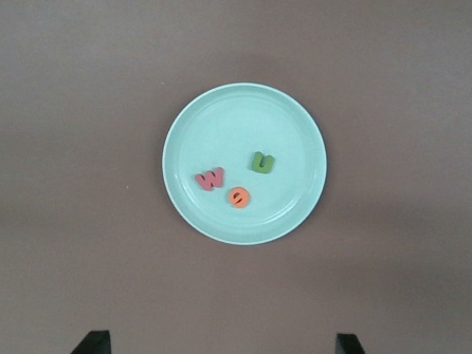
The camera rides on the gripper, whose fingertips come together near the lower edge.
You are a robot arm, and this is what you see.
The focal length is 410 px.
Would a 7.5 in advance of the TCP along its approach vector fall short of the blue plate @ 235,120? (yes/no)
Yes
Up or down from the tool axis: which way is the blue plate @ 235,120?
Up
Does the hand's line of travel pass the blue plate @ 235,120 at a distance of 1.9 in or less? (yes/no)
No
